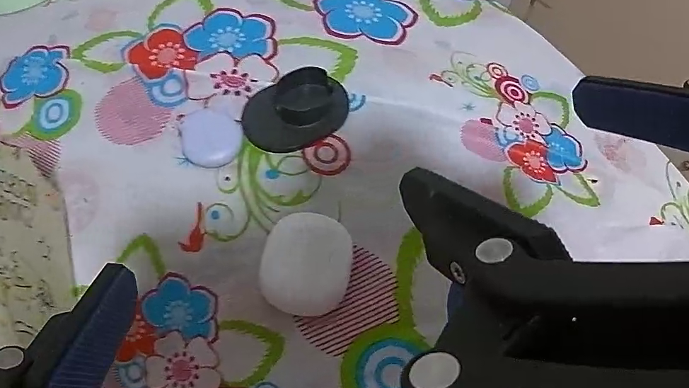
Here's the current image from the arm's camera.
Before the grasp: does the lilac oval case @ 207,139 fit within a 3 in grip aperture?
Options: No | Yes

Yes

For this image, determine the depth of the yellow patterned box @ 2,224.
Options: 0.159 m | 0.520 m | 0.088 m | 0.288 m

0.159 m

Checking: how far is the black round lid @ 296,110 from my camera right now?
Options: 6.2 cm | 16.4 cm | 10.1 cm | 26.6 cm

26.6 cm

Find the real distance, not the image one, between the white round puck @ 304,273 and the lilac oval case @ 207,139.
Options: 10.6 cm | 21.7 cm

10.6 cm

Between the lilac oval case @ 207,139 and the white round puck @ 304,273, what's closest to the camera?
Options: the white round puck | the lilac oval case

the white round puck

